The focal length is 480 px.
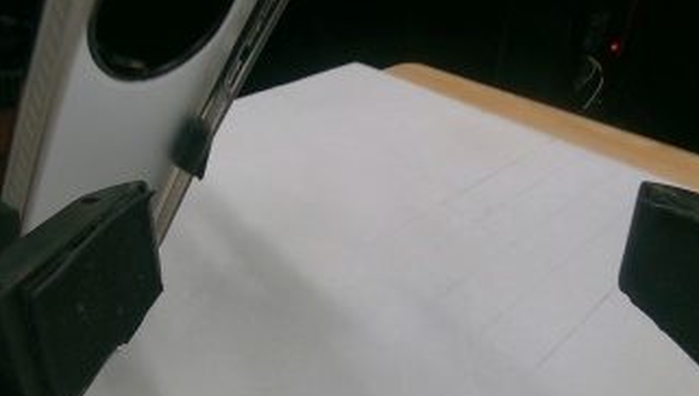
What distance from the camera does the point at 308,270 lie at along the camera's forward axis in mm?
286

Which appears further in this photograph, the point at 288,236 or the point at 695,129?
the point at 695,129

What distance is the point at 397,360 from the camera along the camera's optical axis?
0.233 meters

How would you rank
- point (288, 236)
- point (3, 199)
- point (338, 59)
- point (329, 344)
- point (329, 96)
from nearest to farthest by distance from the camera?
point (3, 199) → point (329, 344) → point (288, 236) → point (329, 96) → point (338, 59)

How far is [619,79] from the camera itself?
1840 mm

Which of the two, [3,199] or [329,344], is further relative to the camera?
[329,344]

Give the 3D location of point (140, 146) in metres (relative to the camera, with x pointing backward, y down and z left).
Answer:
(-0.161, -0.018, 0.071)

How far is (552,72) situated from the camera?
1532 mm

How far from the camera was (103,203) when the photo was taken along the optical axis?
0.249 feet

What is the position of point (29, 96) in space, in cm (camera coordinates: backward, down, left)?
(-10.3, -2.2, 7.1)

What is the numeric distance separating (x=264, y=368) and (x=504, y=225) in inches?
7.15

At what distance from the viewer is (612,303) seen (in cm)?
25.9

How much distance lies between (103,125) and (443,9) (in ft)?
4.967

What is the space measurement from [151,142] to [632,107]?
6.564ft

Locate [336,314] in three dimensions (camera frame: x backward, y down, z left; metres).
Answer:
(-0.258, 0.063, 0.007)

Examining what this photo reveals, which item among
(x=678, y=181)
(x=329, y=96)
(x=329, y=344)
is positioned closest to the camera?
(x=329, y=344)

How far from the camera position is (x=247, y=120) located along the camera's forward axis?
46.1cm

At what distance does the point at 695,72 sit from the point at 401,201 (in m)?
1.580

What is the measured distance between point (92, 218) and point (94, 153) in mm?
77

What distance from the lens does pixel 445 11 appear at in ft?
4.843

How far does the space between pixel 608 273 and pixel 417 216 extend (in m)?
0.121

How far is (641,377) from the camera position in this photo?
22.2cm

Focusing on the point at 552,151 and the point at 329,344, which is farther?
the point at 552,151
